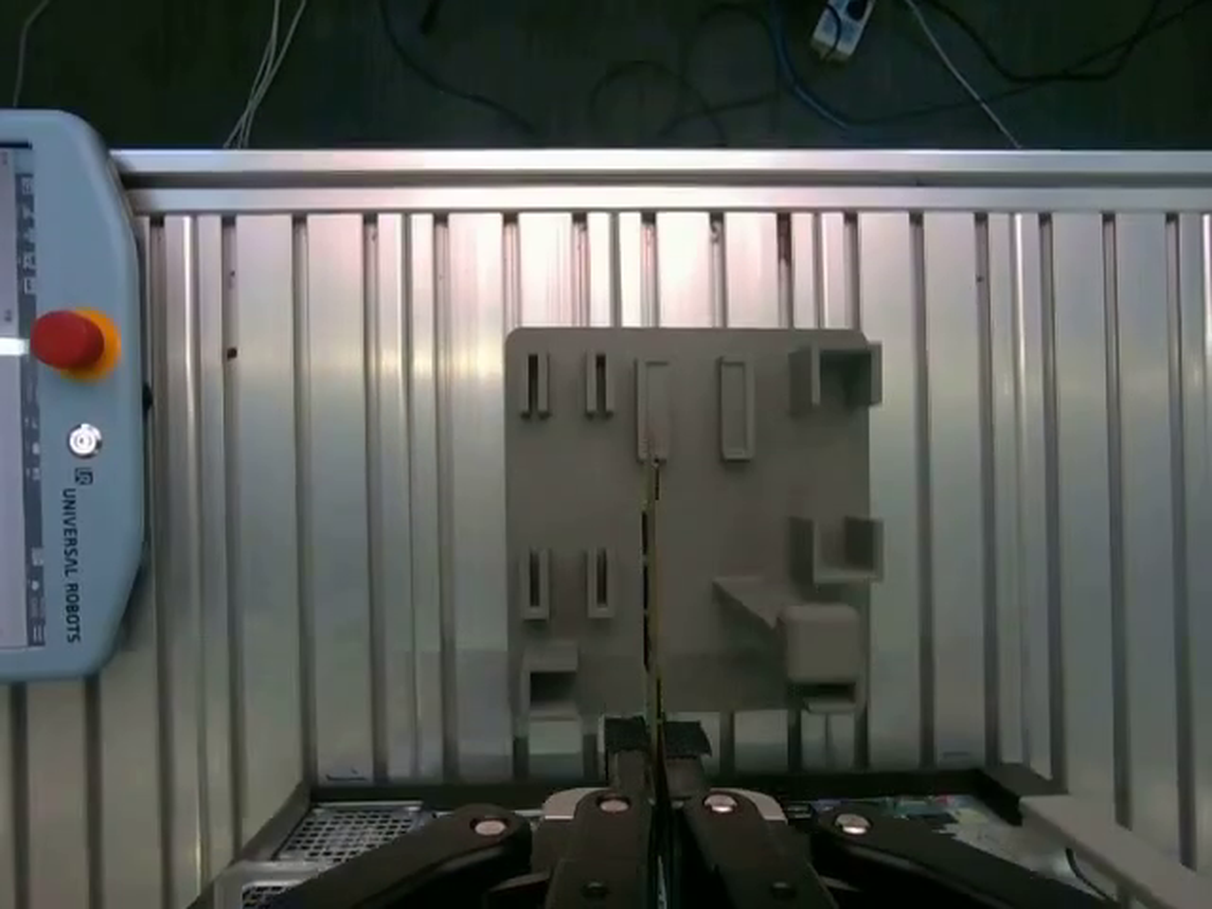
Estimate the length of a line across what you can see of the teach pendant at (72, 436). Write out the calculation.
True size ≈ 28.9 cm
Endpoints: (72, 116), (72, 677)
Apparent size = 677 - 116 = 561 px
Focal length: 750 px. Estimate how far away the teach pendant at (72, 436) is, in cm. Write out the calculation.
Distance = focal length · true size / apparent size = 750 · 28.9 / 561 = 38.6 cm
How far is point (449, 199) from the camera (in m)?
0.43
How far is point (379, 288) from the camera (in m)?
0.42
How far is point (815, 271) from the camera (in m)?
0.44
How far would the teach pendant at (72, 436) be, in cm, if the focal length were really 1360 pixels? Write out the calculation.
Distance = focal length · true size / apparent size = 1360 · 28.9 / 561 = 70.1 cm
